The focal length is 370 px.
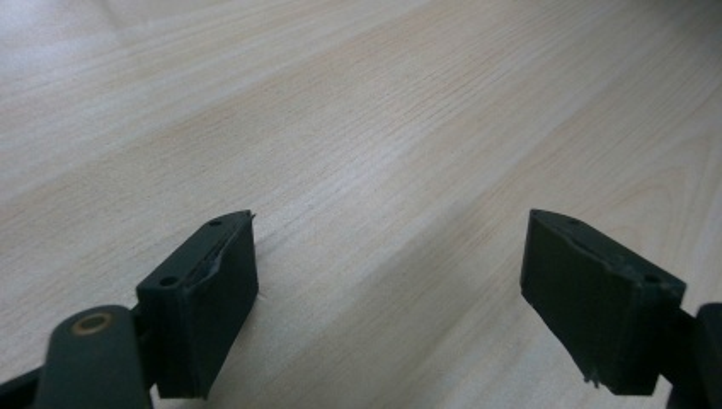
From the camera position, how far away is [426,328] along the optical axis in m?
0.114

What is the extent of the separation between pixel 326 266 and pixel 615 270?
7.6 centimetres

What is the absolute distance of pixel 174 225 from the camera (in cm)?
11.1

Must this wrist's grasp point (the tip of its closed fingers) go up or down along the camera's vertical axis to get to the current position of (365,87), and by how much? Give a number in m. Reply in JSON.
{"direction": "up", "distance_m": 0.054}

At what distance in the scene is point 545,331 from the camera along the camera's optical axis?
0.121 meters

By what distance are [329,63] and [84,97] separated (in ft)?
0.284

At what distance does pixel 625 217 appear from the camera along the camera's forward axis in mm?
148

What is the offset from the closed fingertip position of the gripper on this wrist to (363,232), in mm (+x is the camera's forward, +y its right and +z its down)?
(9, -9, 2)

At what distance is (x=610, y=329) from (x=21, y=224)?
147 millimetres

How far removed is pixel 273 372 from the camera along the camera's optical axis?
0.331 ft

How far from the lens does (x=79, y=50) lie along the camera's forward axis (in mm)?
129

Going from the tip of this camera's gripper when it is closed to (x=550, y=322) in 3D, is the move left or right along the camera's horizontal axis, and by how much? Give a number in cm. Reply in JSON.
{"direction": "right", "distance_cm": 3.4}

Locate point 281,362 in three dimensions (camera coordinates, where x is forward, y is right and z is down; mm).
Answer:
(102, -22, 44)

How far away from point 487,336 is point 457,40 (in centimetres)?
13.0

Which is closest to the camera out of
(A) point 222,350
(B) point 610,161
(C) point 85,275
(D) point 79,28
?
(A) point 222,350

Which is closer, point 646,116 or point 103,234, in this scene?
point 103,234

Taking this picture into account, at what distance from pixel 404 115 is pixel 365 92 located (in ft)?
0.059

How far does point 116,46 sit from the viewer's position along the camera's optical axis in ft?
0.435

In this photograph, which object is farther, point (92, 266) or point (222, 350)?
point (92, 266)

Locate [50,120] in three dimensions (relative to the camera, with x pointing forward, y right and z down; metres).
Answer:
(0.117, -0.099, -0.027)

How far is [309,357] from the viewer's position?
0.104 m

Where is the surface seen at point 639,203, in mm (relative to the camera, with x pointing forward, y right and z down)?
(152, 115, -1)

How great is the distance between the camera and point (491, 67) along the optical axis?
0.168 meters

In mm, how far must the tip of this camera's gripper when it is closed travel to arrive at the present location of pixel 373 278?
17

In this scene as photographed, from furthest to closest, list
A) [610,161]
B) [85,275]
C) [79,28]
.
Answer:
[610,161], [79,28], [85,275]

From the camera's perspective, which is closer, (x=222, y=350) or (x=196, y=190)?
(x=222, y=350)

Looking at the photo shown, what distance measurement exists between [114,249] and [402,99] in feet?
0.369
